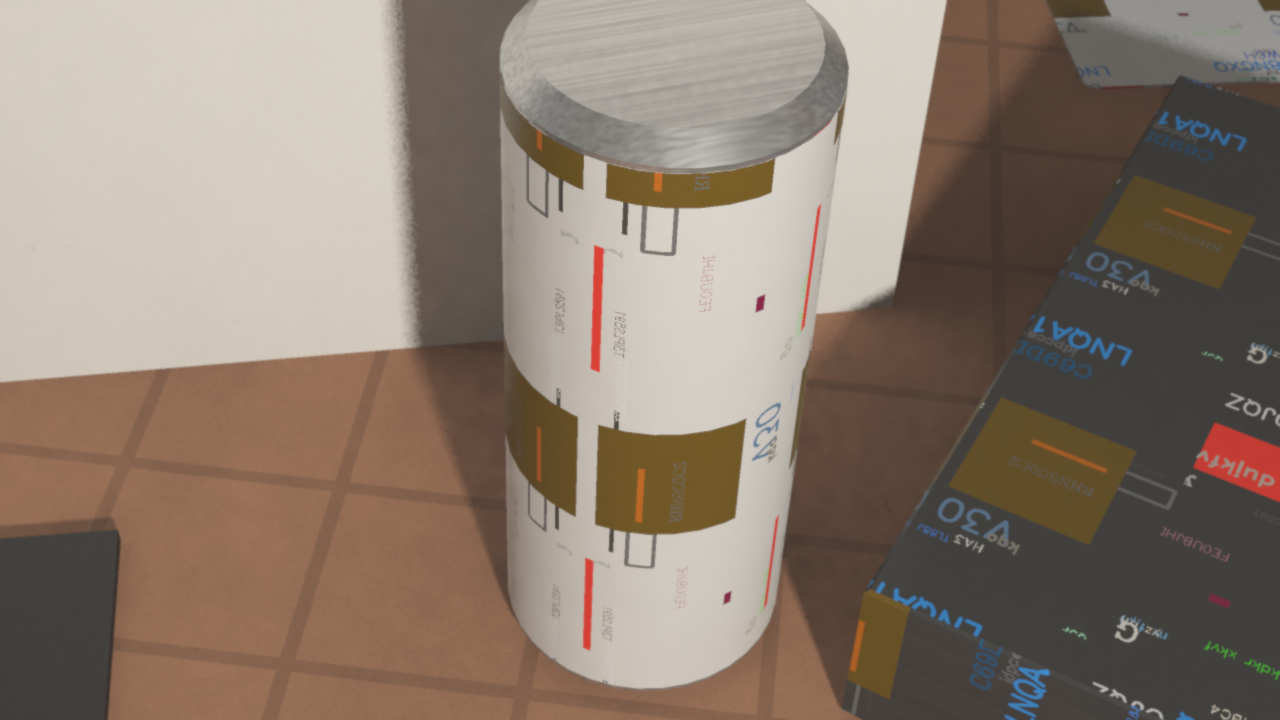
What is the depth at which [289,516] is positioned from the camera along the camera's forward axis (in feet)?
1.293

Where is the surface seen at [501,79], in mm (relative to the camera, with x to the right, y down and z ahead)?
(-21, -42, 288)

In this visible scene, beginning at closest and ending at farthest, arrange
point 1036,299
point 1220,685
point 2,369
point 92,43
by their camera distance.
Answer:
point 1220,685
point 92,43
point 2,369
point 1036,299

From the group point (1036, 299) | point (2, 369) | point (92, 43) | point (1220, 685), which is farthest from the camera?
point (1036, 299)

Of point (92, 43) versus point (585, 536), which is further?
point (92, 43)

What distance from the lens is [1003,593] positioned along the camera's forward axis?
34.0cm

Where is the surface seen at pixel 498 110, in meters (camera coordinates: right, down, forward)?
(-0.029, -0.050, 0.388)

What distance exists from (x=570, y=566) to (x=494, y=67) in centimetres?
10.3

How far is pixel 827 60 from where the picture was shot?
287mm

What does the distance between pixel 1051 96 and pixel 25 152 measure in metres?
0.264

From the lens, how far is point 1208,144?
434mm

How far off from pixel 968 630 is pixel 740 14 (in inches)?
4.53

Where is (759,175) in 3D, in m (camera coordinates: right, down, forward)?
(0.017, -0.027, 0.278)

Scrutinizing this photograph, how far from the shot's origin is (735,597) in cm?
35.0

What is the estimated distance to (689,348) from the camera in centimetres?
29.9

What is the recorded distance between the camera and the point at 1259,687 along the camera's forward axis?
0.327 meters

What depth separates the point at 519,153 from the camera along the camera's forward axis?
0.288 metres

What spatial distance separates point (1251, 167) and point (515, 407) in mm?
193

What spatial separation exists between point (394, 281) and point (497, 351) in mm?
30

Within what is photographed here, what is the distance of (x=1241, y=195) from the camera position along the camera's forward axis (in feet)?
1.383

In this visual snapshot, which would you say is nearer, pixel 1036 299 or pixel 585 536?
pixel 585 536

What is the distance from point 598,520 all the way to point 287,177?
0.110 meters
